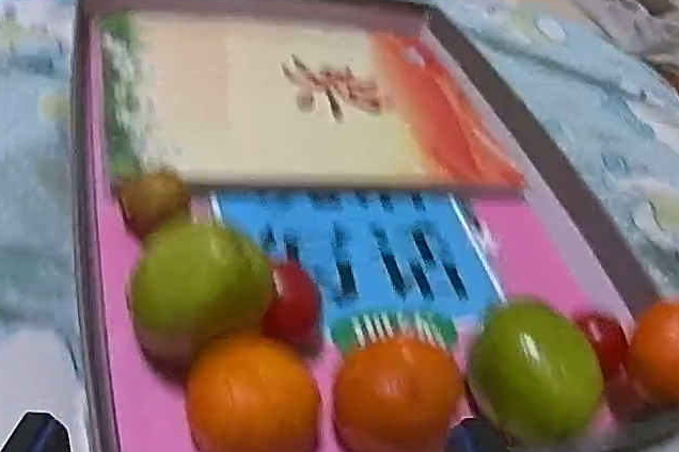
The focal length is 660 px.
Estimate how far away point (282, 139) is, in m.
0.29
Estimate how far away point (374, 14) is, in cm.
38.9
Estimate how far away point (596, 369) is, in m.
0.20
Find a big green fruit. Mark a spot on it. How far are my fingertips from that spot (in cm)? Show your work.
Where the fingertips would meet: pixel (262, 426), depth ~ 13.1 cm
Big green fruit: pixel (202, 277), depth ~ 17.9 cm
Ahead = object depth - fingertip depth = 17.9 - 13.1 = 4.8 cm
Right of the fingertips ~ -1.6 cm
Down from the fingertips ~ -2.9 cm
Straight-line distance = sqrt(ahead**2 + right**2 + down**2) = sqrt(4.8**2 + (-1.6)**2 + (-2.9)**2) = 5.8 cm
